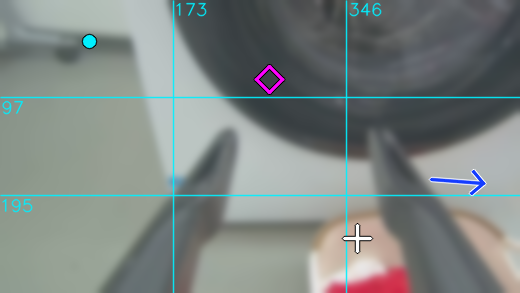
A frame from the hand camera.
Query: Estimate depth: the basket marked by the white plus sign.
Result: approximately 506 mm
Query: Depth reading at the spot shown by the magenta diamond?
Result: approximately 399 mm
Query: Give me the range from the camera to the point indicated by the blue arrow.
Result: approximately 544 mm
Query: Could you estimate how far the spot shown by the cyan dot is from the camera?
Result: approximately 1228 mm
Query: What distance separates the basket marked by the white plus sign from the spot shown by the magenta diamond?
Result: approximately 285 mm
